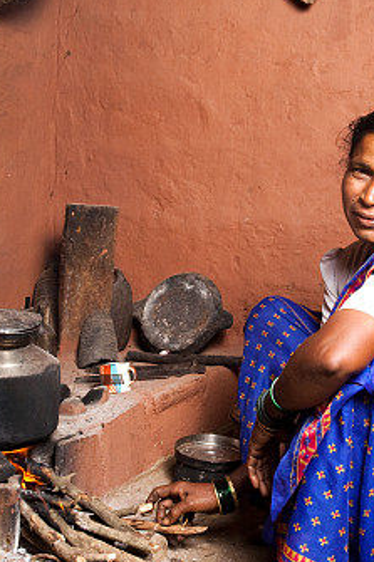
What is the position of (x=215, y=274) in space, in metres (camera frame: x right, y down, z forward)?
(0.13, -0.03, 3.84)

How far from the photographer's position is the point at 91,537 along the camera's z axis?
2.35 m

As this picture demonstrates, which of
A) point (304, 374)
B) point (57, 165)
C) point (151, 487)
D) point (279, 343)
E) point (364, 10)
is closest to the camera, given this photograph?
point (304, 374)

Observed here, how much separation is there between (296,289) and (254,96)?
2.76ft

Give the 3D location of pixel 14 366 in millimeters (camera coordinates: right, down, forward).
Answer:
(-454, 225, 2397)

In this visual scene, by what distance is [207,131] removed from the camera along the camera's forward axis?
380 cm

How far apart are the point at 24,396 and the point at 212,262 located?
5.23ft

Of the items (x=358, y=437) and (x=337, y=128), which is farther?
(x=337, y=128)

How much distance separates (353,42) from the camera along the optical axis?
11.4 ft

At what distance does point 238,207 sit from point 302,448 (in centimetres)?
190

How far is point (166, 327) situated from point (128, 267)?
0.51 m

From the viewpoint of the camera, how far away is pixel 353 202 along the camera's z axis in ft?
7.28

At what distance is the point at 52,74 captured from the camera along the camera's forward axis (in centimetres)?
405

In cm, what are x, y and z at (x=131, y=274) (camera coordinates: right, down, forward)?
(-25, -3, 402)

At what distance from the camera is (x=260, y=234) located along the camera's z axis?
12.2 ft

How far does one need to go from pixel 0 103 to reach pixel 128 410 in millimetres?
1550

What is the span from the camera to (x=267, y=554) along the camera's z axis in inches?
97.5

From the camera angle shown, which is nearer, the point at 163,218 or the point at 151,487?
the point at 151,487

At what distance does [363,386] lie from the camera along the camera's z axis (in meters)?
1.90

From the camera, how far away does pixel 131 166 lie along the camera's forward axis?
398 centimetres

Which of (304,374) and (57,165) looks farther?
(57,165)

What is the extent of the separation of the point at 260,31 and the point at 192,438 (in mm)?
1801

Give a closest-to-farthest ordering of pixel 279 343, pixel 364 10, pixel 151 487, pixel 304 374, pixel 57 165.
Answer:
pixel 304 374 < pixel 279 343 < pixel 151 487 < pixel 364 10 < pixel 57 165
